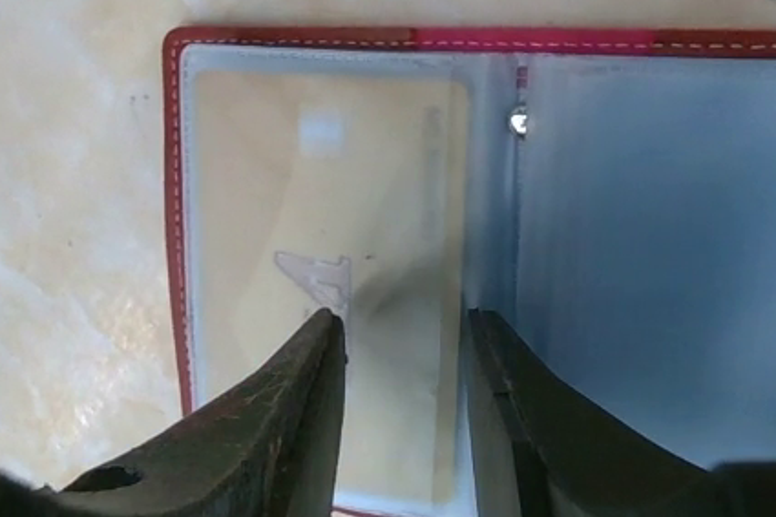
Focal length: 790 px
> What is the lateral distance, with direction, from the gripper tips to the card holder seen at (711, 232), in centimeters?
right 5.1cm
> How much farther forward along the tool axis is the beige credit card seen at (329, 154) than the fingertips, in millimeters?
approx. 27mm
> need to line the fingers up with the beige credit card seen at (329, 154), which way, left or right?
left
